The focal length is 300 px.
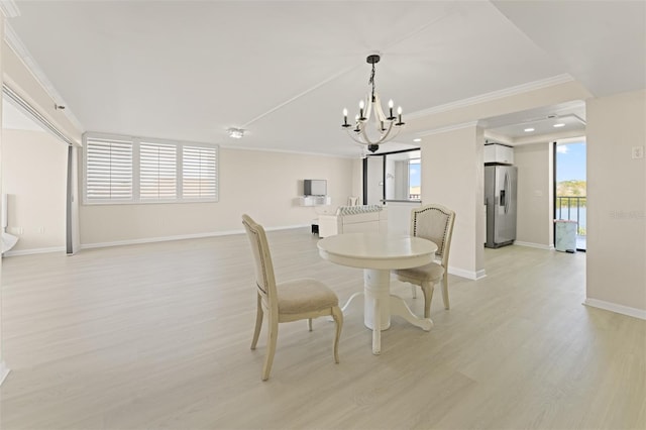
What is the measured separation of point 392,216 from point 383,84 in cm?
453

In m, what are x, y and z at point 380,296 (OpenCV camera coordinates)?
(0.46, 0.66, 2.39)

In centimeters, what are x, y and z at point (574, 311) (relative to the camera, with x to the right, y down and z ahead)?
(249, 95, 292)

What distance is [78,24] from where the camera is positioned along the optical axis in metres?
2.24

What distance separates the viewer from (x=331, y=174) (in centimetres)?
1026

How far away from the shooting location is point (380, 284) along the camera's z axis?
2.40 m

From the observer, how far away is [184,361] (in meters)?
2.10

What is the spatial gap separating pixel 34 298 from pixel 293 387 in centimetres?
340

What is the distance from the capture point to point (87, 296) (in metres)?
3.40

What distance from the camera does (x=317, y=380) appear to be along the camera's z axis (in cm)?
188

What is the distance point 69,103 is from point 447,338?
5.59 m

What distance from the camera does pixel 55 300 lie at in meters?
3.26

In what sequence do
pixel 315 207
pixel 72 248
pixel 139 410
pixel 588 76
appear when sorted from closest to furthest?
pixel 139 410, pixel 588 76, pixel 72 248, pixel 315 207

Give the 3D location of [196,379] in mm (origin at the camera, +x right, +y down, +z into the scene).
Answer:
(-814, 1055, 1899)

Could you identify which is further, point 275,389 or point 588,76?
point 588,76

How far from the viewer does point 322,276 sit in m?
4.20

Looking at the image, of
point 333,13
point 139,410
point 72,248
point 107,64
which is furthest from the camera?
point 72,248

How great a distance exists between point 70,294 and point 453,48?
4803 millimetres

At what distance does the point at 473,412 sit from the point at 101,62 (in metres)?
4.10

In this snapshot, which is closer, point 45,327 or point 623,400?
point 623,400

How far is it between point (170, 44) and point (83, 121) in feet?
13.5

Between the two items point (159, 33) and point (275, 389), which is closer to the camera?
point (275, 389)

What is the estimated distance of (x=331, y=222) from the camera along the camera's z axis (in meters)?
7.11
